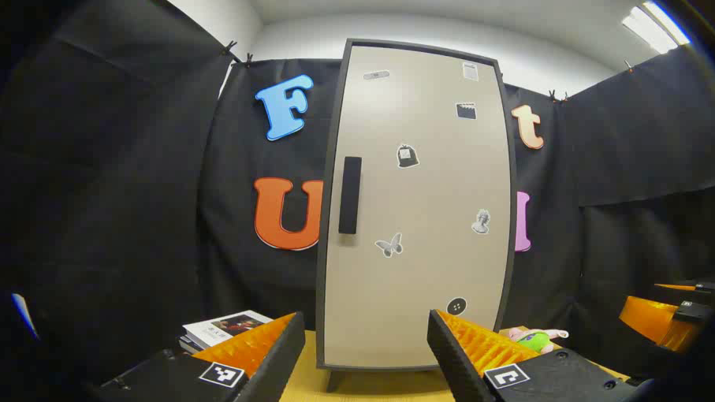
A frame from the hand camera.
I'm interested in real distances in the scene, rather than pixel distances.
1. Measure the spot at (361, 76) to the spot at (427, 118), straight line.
173 millimeters
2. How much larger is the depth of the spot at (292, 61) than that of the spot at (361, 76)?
559 millimeters
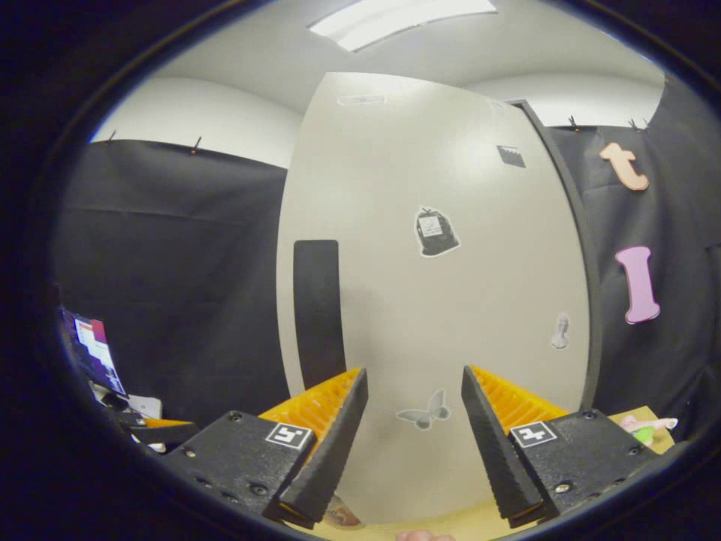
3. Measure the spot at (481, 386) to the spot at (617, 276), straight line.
874 millimeters
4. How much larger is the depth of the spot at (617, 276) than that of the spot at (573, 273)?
240 millimeters
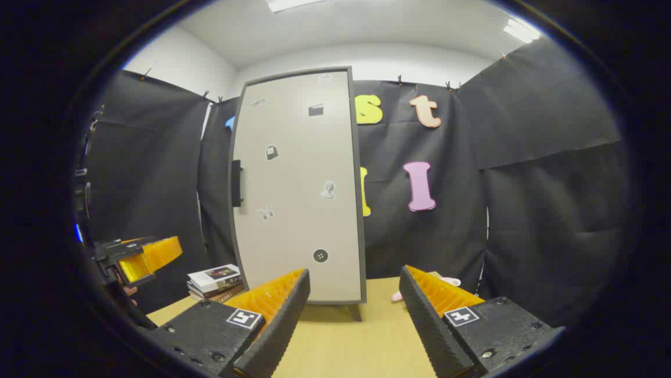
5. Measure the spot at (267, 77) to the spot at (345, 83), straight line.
302 millimeters
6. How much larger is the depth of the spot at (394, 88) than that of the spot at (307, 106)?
591 millimeters
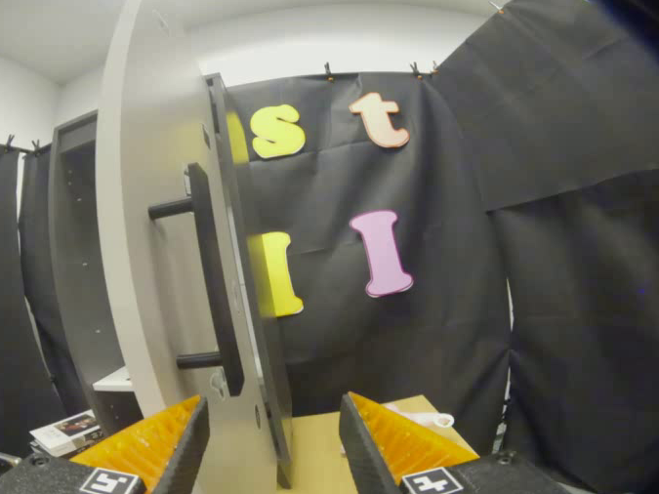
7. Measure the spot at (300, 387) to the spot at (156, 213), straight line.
1021 millimeters
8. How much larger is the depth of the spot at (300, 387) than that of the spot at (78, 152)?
515 millimeters
